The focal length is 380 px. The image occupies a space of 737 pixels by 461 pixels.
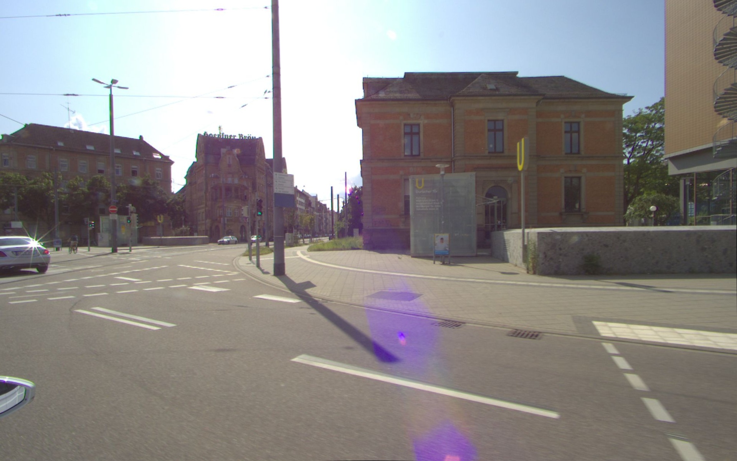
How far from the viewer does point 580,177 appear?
29.0m

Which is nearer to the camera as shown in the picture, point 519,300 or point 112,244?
point 519,300

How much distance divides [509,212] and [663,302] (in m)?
20.9

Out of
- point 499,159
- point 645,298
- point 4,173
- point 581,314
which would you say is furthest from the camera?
point 4,173

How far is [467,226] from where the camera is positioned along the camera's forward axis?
1990 centimetres

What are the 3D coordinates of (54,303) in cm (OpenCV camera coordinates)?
(-698, 141, 836)

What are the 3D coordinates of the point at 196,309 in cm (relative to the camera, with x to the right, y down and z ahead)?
(-366, 147, 800)

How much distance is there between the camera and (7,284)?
1113cm

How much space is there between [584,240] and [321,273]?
9.01m

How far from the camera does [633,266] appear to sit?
1160 cm

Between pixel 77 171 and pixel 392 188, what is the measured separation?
63553 millimetres

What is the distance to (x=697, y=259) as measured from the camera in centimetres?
1141

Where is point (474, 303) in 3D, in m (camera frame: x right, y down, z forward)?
(2.37, 1.42, 8.46)

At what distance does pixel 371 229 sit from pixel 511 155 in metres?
11.7

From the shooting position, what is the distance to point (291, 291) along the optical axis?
1076 cm

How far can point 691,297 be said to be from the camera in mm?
8187

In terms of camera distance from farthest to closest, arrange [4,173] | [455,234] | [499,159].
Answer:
[4,173]
[499,159]
[455,234]

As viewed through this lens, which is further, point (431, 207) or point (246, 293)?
point (431, 207)

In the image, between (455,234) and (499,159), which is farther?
(499,159)

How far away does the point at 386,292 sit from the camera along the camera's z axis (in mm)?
10094

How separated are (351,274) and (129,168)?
73015 mm

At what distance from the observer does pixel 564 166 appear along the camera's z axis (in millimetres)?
28798

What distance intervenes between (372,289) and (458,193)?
1083 centimetres
